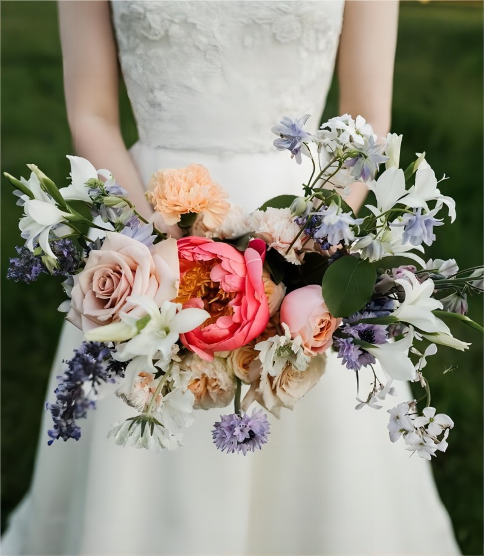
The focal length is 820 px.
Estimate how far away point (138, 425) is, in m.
0.729
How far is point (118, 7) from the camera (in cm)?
106.7
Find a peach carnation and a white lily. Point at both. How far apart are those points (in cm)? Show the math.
Peach carnation: pixel (188, 195), depth: about 78.9 cm
White lily: pixel (40, 218), depth: about 74.6 cm
Offset in the image plane: about 13.5 cm
Depth offset = 78.9 - 74.6 = 4.3 cm
Total distance = sqrt(offset in the image plane^2 + depth offset^2) = sqrt(13.5^2 + 4.3^2) = 14.2 cm
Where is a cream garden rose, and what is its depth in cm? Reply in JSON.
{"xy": [122, 279], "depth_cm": 71.2}
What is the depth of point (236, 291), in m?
0.739
